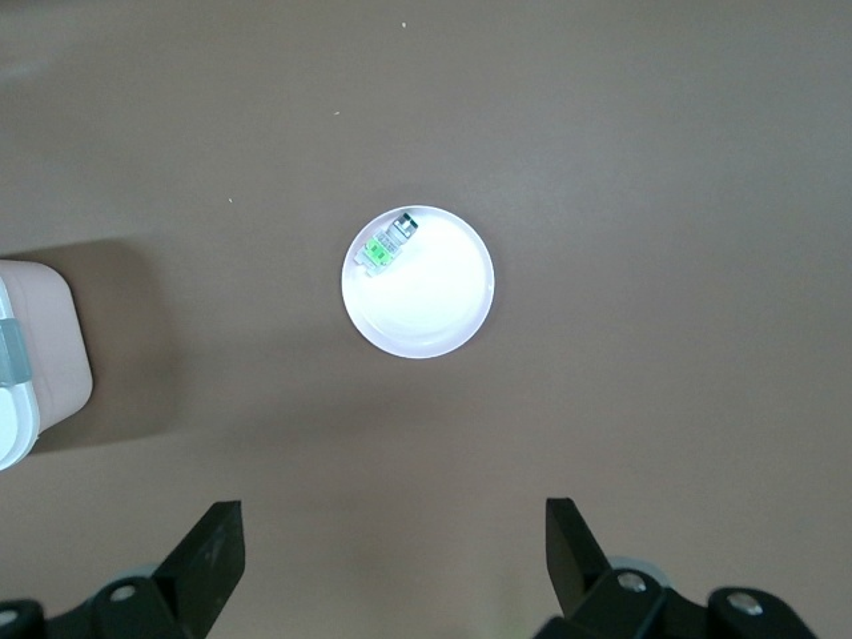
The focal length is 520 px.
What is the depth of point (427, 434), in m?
0.666
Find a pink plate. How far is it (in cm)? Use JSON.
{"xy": [434, 298], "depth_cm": 64.1}
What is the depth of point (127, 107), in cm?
61.7
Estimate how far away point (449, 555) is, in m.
0.687
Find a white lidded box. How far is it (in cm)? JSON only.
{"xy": [28, 361], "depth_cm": 51.5}
